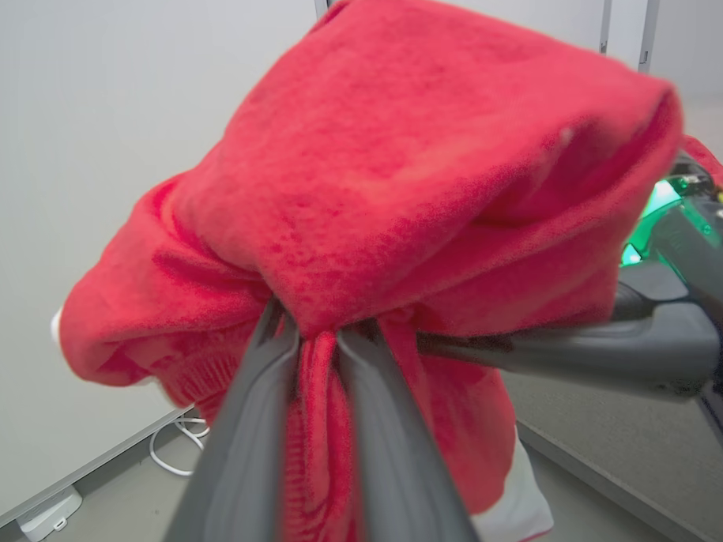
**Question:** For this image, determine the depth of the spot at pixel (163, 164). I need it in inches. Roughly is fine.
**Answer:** 22 inches

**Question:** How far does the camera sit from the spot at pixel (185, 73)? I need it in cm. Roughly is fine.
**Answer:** 53 centimeters

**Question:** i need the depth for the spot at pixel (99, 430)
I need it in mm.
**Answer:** 610 millimeters

